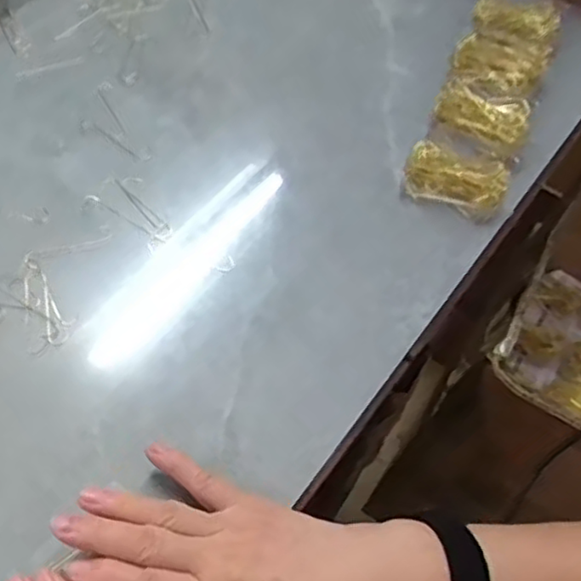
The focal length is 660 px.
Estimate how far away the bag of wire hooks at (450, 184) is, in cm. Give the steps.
Edges: (404, 165), (505, 195)
Actual size ≈ 7.7 cm
Size in pixels = √((505 − 404)² + (195 − 165)²) = 105 px
Depth = focal length × actual size ÷ size in pixels = 660 × 7.7 ÷ 105 = 48.4 cm
